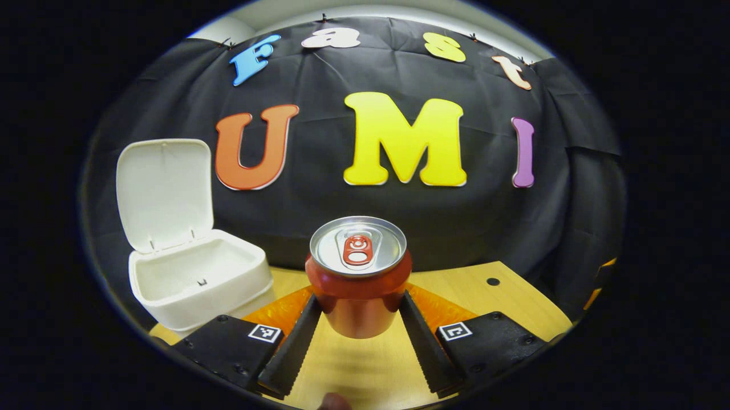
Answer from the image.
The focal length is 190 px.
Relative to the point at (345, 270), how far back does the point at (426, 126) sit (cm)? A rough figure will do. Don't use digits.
Thirty-five centimetres
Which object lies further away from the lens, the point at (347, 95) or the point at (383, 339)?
The point at (347, 95)
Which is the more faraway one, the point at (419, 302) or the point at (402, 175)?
The point at (402, 175)
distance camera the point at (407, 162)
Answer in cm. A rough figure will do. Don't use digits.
Forty-five centimetres
